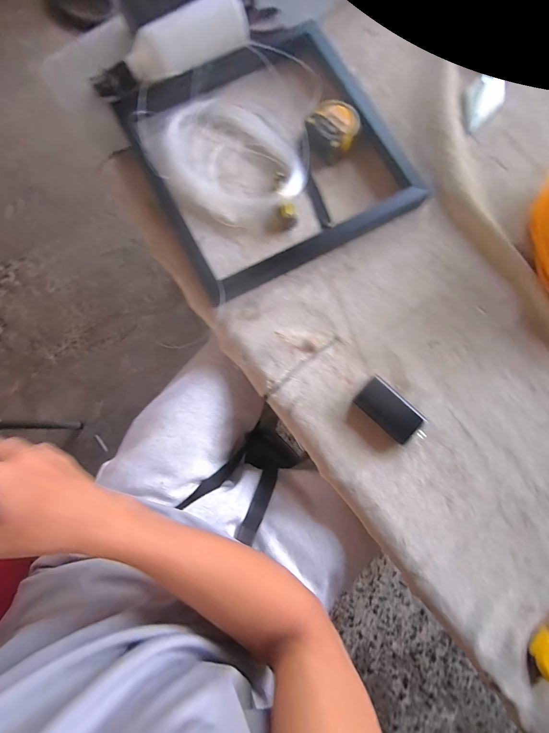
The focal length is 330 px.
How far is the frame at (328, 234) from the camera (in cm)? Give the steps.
Edges: (161, 209), (373, 103)
Actual span ≈ 33.8 cm
Span in pixels = √((373 - 161)² + (209 - 103)²) = 237 px
Distance from the camera = focal length · actual span / span in pixels = 330 · 33.8 / 237 = 47.1 cm
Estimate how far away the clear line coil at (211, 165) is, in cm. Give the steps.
Edges: (142, 148), (308, 148)
Actual span ≈ 23.8 cm
Span in pixels = 308 - 142 = 166 px
Distance from the camera = focal length · actual span / span in pixels = 330 · 23.8 / 166 = 47.3 cm
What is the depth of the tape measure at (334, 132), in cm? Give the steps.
Edges: (353, 106), (314, 151)
Actual span ≈ 8.6 cm
Span in pixels = √((353 - 314)² + (151 - 106)²) = 60 px
Distance from the camera = focal length · actual span / span in pixels = 330 · 8.6 / 60 = 47.3 cm
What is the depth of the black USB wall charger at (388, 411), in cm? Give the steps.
Edges: (363, 386), (415, 434)
Actual span ≈ 8.9 cm
Span in pixels = √((415 - 363)² + (434 - 386)²) = 71 px
Distance from the camera = focal length · actual span / span in pixels = 330 · 8.9 / 71 = 41.4 cm
